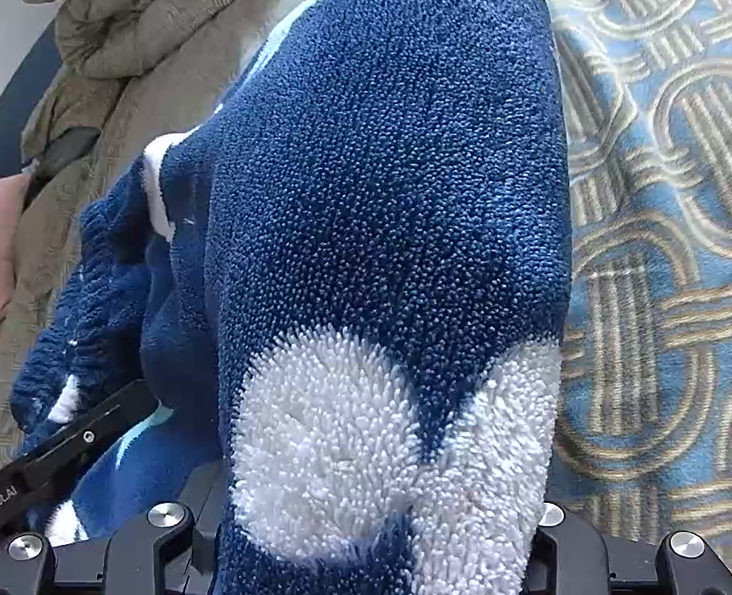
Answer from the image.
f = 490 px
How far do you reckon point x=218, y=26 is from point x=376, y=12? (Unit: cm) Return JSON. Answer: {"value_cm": 71.4}
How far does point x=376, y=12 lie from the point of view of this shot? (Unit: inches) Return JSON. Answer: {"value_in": 3.7}
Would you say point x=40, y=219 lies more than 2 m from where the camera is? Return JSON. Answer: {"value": false}
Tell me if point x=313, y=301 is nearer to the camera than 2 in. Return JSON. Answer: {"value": false}
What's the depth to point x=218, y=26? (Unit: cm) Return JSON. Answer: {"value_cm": 66.3}
